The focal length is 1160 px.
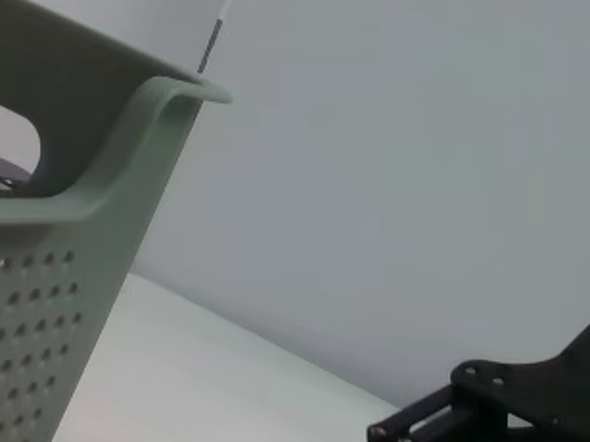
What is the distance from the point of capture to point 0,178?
462mm

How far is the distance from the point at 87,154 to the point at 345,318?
504 mm

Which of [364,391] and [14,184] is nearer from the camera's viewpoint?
[14,184]

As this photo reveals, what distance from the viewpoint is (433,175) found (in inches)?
33.62

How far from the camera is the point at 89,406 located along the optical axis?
2.008 feet

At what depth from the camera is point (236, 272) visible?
899 millimetres

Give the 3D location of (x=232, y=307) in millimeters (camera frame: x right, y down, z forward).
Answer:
(-48, 66, 902)

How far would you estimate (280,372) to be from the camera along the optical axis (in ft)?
2.643

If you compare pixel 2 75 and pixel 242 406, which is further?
pixel 242 406

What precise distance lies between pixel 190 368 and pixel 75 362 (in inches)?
15.16

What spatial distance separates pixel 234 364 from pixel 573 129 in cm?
29.2

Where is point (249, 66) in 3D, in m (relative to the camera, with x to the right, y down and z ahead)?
(-0.034, -0.118, 0.886)

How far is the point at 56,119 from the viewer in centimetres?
40.0

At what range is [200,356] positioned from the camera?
2.536ft

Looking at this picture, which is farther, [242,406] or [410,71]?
[410,71]

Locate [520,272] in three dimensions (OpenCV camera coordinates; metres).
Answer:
(0.164, 0.038, 0.842)

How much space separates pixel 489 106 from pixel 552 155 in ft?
0.191

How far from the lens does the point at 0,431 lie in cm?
32.6

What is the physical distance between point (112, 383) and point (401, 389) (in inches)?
11.02

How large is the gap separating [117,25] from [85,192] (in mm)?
507

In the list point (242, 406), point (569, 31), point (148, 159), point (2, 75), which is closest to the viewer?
point (148, 159)

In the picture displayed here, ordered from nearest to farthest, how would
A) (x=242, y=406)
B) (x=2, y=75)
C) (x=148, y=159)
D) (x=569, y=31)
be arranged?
(x=148, y=159)
(x=2, y=75)
(x=242, y=406)
(x=569, y=31)

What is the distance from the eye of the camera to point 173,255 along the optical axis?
0.912 m
